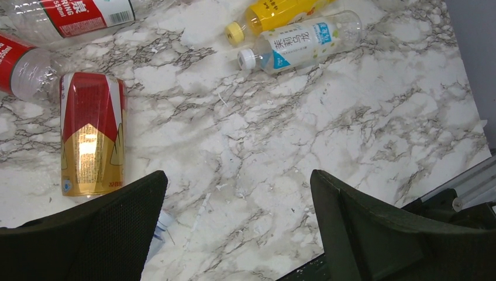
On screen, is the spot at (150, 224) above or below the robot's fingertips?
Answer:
below
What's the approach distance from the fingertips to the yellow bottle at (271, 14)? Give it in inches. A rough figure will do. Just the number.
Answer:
12
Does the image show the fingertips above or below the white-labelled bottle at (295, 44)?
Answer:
below
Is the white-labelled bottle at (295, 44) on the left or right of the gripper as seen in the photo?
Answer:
right
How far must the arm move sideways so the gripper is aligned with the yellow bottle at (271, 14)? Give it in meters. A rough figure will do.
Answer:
right: 0.04
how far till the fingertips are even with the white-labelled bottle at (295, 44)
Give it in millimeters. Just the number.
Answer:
267
